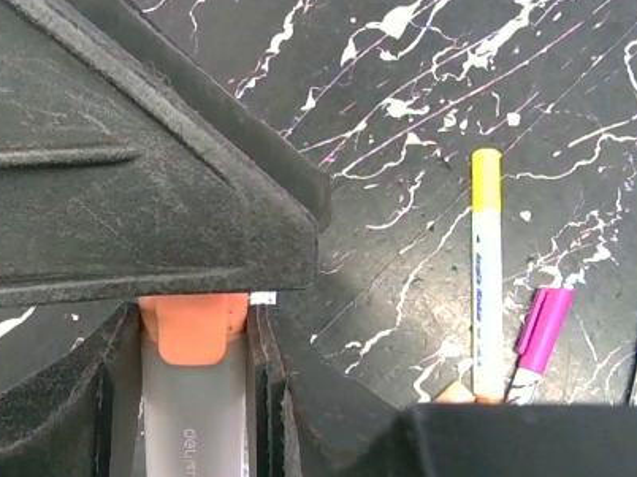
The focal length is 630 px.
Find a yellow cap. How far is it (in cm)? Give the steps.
Location: (485, 159)
Endpoints: (485, 149), (485, 209)
Span in pixels = 209 − 149 = 60 px
True span ≈ 2.9 cm
Depth = focal length × true span ÷ span in pixels = 630 × 2.9 ÷ 60 = 30.4 cm
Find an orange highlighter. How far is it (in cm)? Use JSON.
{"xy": [192, 341], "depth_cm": 13.0}
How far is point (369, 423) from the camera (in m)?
0.075
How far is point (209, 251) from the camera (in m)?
0.103
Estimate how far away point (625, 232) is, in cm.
28.5
